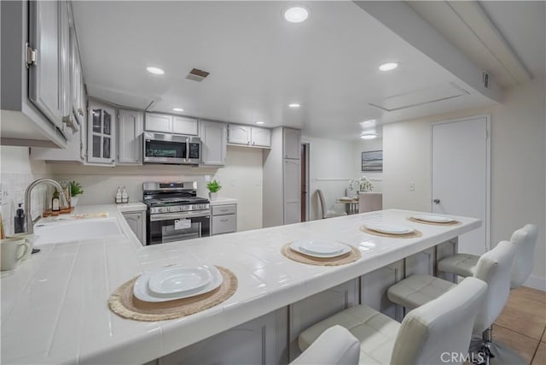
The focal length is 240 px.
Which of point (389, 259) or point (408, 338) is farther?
point (389, 259)

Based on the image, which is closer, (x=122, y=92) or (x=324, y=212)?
(x=122, y=92)

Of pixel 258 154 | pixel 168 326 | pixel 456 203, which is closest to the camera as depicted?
pixel 168 326

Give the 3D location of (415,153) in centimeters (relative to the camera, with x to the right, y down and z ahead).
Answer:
(224, -46, 378)

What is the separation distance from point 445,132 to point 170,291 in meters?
4.04

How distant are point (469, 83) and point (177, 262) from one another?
2.96m

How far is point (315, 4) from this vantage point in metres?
1.27

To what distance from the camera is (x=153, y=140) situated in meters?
3.33

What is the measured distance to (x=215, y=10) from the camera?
1344 mm

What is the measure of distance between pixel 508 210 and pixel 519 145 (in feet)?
2.59

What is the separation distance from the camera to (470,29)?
1852mm

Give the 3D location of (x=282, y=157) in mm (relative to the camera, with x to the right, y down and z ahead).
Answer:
(180, -453, 4379)

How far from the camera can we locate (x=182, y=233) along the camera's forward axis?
3.32 m

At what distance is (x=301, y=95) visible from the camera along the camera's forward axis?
2.72 meters

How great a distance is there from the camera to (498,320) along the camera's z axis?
85.7 inches

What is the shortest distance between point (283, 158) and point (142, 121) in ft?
7.59

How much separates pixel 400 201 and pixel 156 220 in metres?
3.73

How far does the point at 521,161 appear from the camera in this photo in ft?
9.28

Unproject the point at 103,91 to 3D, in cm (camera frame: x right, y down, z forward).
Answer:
(-181, -98, 256)

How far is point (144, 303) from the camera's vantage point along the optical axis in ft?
2.18

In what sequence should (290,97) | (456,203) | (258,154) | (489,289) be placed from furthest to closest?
(258,154)
(456,203)
(290,97)
(489,289)

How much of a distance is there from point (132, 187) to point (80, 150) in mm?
1364

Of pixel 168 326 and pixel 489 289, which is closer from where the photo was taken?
pixel 168 326
